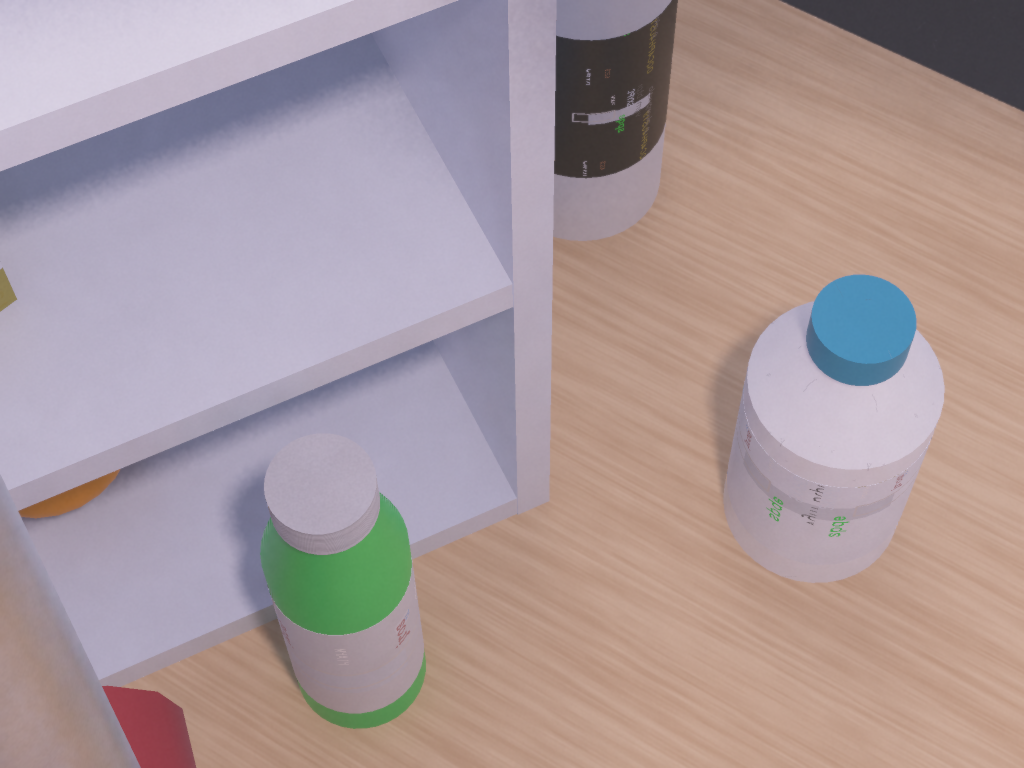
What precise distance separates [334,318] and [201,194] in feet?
0.188

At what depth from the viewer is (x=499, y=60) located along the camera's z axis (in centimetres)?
44.3

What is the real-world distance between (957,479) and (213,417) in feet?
0.906

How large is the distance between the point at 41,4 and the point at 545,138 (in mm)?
130

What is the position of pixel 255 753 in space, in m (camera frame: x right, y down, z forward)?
(-0.082, 0.119, 0.608)

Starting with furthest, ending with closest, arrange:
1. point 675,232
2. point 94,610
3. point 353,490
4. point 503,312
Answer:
point 675,232 > point 94,610 > point 503,312 > point 353,490

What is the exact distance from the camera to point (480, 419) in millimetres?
643

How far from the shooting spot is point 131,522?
2.083ft

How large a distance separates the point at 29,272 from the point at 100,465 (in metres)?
0.062

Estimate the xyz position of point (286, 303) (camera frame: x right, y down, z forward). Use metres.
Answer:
(-0.062, -0.022, 0.518)

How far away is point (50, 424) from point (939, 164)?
370 millimetres

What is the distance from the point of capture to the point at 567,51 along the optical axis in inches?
23.95

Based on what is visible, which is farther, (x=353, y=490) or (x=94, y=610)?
(x=94, y=610)

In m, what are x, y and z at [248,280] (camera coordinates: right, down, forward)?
(-0.073, -0.029, 0.521)

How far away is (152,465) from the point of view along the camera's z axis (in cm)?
64.5

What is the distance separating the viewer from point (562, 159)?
0.660 metres

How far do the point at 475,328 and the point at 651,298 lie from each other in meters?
0.118

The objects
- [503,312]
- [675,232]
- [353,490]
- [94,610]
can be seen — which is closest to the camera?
[353,490]

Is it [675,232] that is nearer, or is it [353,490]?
[353,490]

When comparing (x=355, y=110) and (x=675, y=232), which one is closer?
(x=355, y=110)

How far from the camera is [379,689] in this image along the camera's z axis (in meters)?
0.585

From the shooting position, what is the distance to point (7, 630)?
266 millimetres

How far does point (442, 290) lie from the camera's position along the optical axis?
20.44 inches
